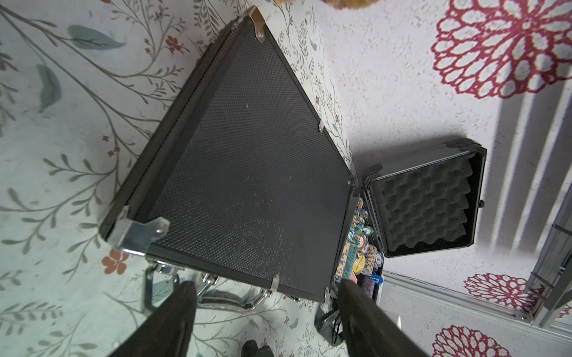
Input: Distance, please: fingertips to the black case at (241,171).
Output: Around 10.3 cm, I'd say.
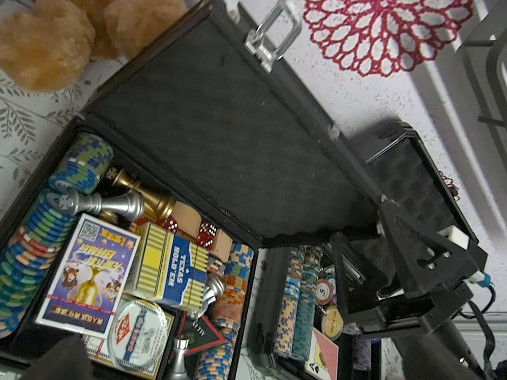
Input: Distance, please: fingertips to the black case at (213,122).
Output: Around 23.5 cm, I'd say.
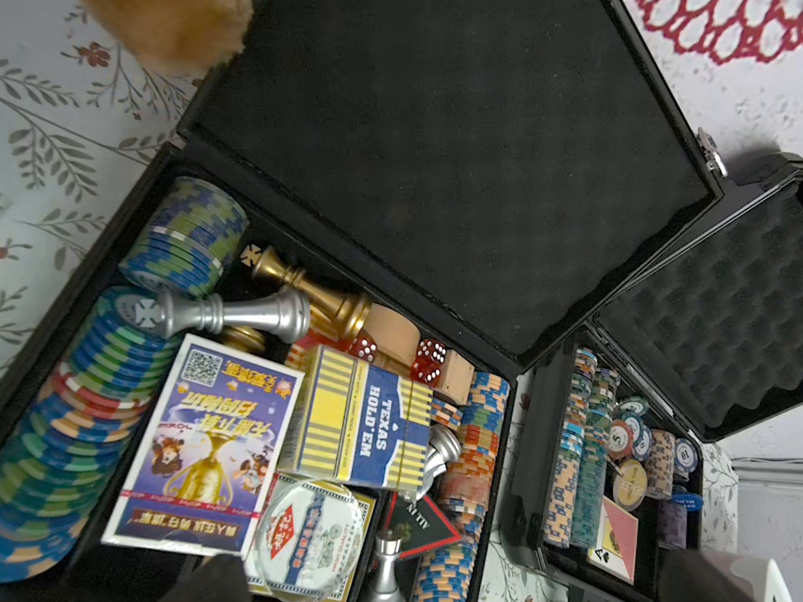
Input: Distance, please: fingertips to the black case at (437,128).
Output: Around 22.0 cm, I'd say.
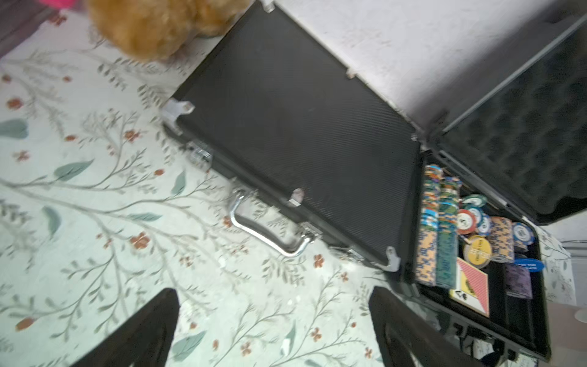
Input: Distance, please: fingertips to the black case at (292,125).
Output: Around 17.0 cm, I'd say.
